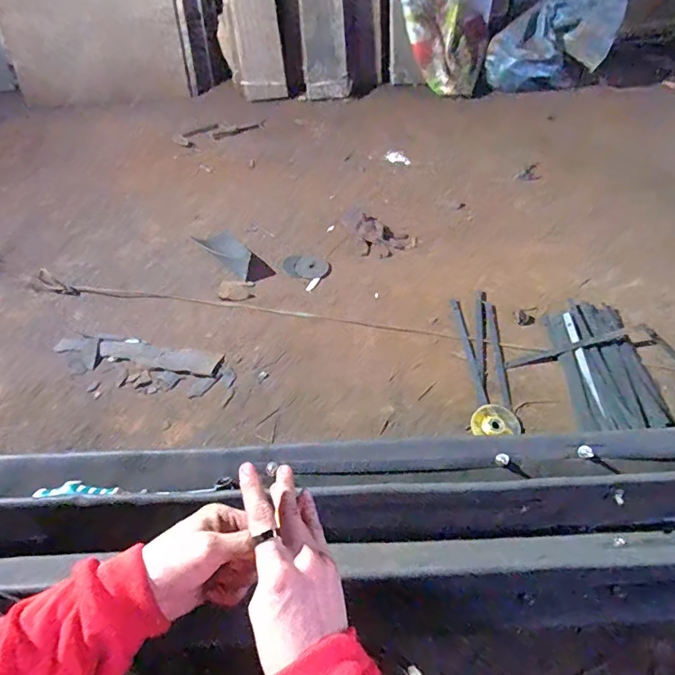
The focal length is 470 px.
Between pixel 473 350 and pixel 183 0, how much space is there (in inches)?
66.89

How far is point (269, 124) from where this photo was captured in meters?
1.74

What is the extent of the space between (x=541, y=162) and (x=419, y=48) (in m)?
0.71

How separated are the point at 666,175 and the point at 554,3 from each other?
78.0cm

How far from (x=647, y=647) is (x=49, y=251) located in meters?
1.54

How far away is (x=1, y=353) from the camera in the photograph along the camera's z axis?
1053 millimetres

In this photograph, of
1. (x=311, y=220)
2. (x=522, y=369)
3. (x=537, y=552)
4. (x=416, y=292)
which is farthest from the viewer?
(x=311, y=220)

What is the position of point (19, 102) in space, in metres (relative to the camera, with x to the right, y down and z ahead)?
(-1.230, -0.911, 1.806)

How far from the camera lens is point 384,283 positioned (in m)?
1.19

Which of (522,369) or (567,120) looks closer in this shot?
(522,369)

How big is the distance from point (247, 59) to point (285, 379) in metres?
1.40

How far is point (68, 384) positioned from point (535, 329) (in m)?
1.05

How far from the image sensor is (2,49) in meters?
1.81

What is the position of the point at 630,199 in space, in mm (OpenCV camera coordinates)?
(910, -430, 1451)

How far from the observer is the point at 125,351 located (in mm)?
1048

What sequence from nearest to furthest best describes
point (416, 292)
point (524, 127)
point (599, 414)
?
point (599, 414) < point (416, 292) < point (524, 127)

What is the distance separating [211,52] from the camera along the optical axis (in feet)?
6.04

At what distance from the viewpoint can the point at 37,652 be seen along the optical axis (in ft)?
0.99

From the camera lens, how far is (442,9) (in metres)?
1.75

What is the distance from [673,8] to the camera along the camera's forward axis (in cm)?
206.9

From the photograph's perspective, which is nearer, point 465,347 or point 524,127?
point 465,347

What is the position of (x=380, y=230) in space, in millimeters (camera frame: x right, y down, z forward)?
(119, -300, 1306)

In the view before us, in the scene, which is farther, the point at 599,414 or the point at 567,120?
the point at 567,120
